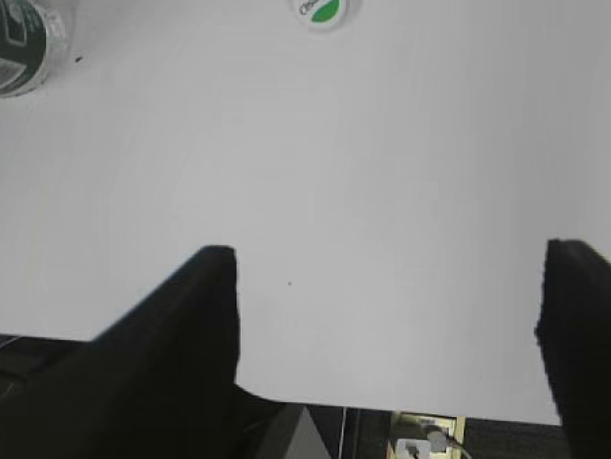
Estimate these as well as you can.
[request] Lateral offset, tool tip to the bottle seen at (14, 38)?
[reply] Left by 18.0 cm
